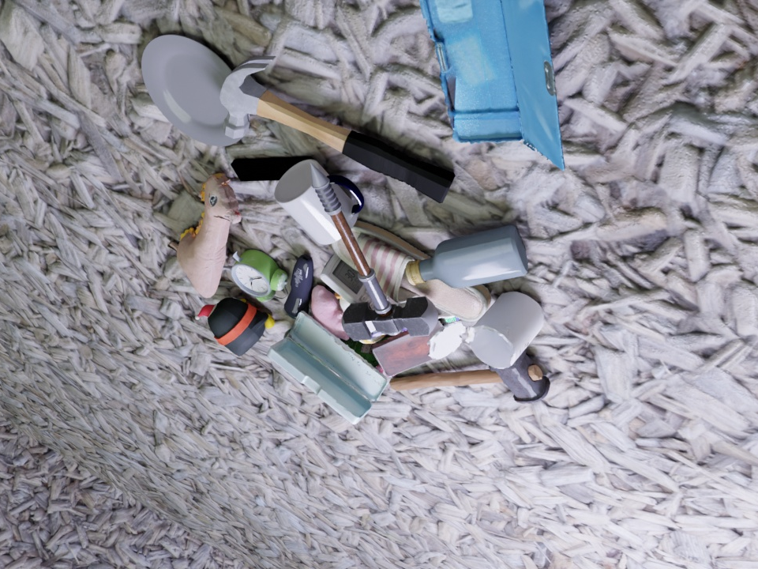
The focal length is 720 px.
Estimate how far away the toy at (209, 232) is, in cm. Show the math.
Edge pixels: (225, 175), (189, 281)
True span across the view ≈ 19.0 cm
Span in pixels = √((225 − 189)² + (281 − 175)²) = 112 px
Depth = focal length × true span / span in pixels = 720 × 19.0 / 112 = 122.1 cm
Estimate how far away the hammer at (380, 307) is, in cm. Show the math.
Edge pixels: (310, 167), (439, 325)
True span across the view ≈ 28.7 cm
Span in pixels = √((439 − 310)² + (325 − 167)²) = 204 px
Depth = focal length × true span / span in pixels = 720 × 28.7 / 204 = 101.3 cm
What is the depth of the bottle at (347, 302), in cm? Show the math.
Edge pixels: (354, 294), (354, 340)
True span across the view ≈ 7.7 cm
Span in pixels = 340 − 294 = 46 px
Depth = focal length × true span / span in pixels = 720 × 7.7 / 46 = 120.5 cm
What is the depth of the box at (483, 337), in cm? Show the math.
Edge pixels: (432, 359), (535, 300)
True span across the view ≈ 16.8 cm
Span in pixels = √((535 − 432)² + (359 − 300)²) = 119 px
Depth = focal length × true span / span in pixels = 720 × 16.8 / 119 = 101.6 cm
